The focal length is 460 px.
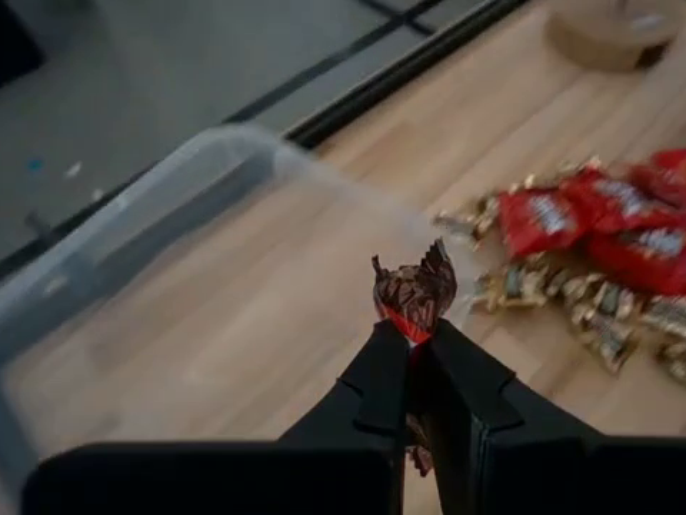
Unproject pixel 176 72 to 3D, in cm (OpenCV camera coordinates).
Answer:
(-69.6, -77.6, 196.6)

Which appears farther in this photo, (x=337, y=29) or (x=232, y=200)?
(x=337, y=29)

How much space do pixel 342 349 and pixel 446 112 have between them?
11.21 inches

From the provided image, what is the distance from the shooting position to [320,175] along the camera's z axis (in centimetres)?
25.8

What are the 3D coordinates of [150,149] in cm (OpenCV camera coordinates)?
(-70.5, -39.7, 172.9)

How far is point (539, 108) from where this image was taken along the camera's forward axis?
482 mm

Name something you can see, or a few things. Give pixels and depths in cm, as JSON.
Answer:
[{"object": "shiny red wrapped candy", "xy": [415, 292], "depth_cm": 10.5}]

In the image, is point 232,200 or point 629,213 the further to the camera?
point 232,200

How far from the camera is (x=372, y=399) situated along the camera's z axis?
6.7 centimetres

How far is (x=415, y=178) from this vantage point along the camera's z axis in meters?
0.445

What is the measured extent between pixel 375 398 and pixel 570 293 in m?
0.328

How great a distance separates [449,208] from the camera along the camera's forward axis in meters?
0.422

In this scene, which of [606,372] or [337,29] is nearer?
[606,372]

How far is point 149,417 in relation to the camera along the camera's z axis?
34.3 cm

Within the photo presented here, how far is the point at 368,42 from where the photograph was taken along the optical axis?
1971mm

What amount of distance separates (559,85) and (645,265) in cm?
25.3

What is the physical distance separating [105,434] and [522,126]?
463 mm

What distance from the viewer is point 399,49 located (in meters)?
1.929
